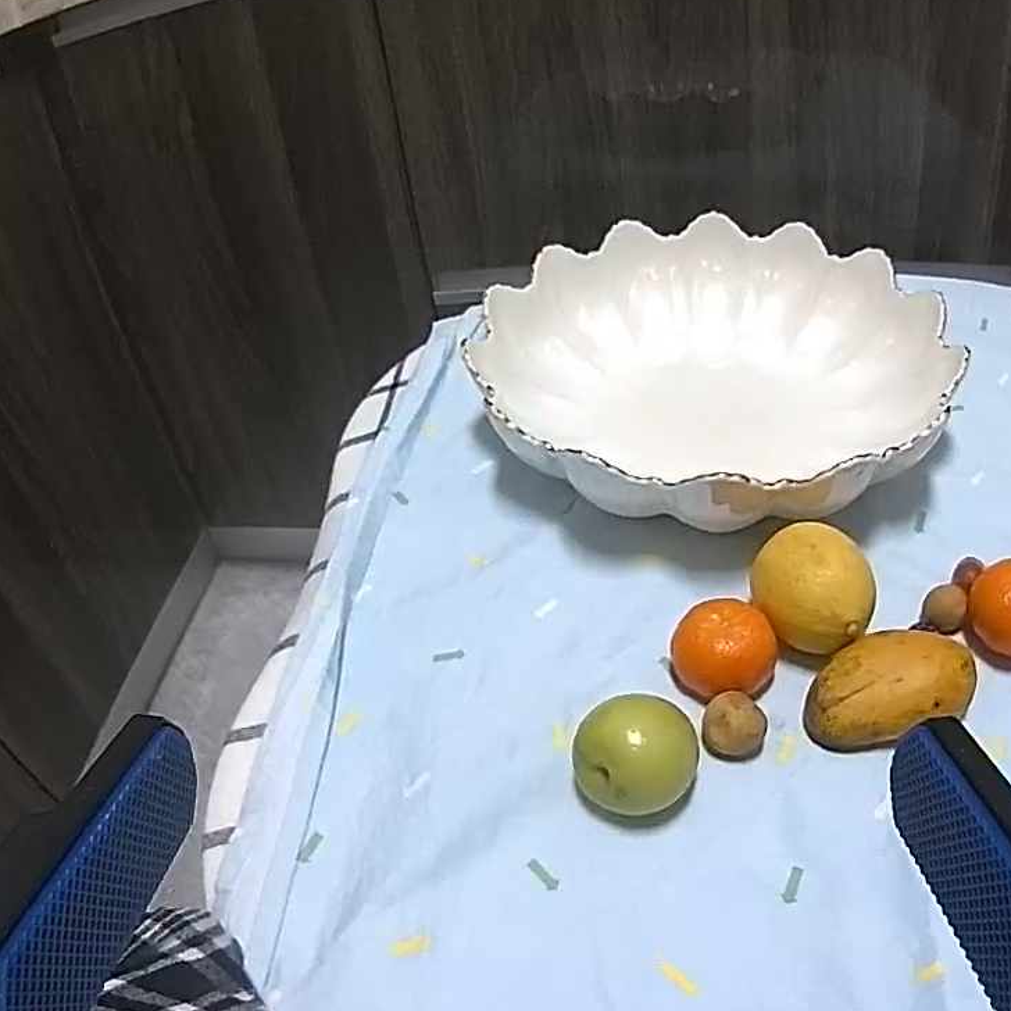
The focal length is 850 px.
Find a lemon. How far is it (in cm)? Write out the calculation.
Position in the image: (813, 585)
Edges: (767, 619), (862, 553)
Size in the image = √((862 − 767)² + (619 − 553)²) = 116 px
Actual size ≈ 5.0 cm
Depth = focal length × actual size ÷ size in the image = 850 × 5.0 ÷ 116 = 36.6 cm
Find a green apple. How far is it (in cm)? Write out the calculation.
Position in the image: (635, 754)
Edges: (571, 759), (700, 759)
Size in the image = 700 − 571 = 129 px
Actual size ≈ 4.9 cm
Depth = focal length × actual size ÷ size in the image = 850 × 4.9 ÷ 129 = 32.3 cm
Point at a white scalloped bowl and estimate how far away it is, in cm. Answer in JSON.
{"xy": [713, 383], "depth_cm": 53.1}
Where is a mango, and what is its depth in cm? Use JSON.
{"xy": [889, 688], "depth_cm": 31.9}
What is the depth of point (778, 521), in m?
0.44
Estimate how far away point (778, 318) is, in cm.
55.6
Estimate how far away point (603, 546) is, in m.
0.44
